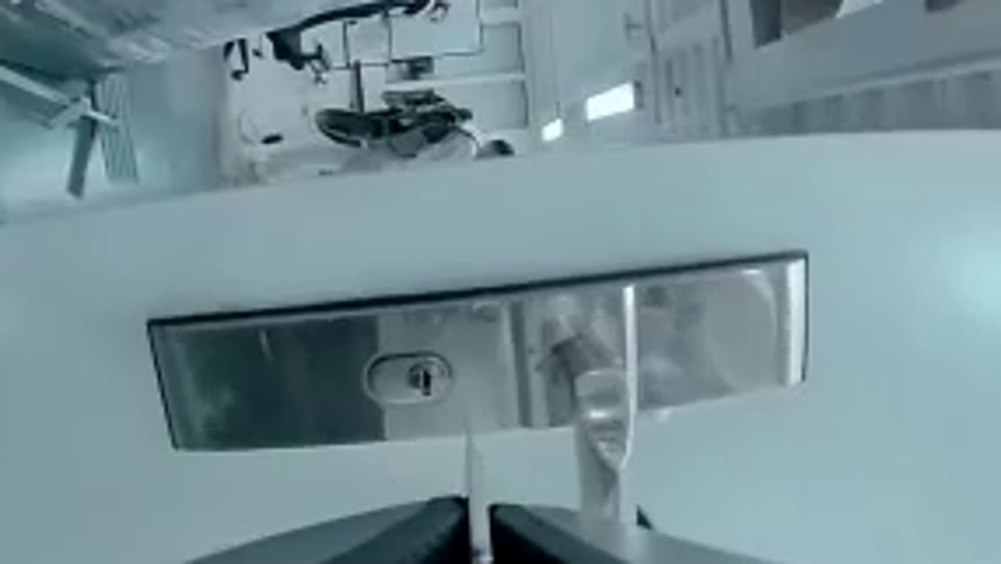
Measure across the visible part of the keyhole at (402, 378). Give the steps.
True span ~ 4.1 cm
Endpoints: (362, 378), (453, 378)
Span in the image = 453 - 362 = 91 px
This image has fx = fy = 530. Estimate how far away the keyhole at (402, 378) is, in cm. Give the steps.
Distance = focal length * true span / span in the image = 530 * 4.1 / 91 = 23.9 cm
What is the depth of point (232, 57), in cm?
267.8
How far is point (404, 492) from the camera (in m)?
0.25
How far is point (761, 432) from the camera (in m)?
0.25
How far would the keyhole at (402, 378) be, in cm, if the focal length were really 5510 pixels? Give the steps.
Distance = focal length * true span / span in the image = 5510 * 4.1 / 91 = 248.3 cm
